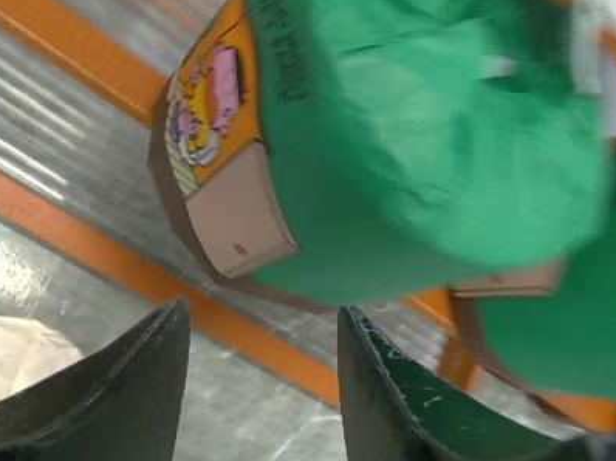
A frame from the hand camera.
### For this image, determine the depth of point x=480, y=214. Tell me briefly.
0.15 m from the camera.

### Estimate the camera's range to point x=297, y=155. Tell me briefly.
I'd estimate 0.15 m.

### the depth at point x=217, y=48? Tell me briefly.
Roughly 0.17 m from the viewpoint.

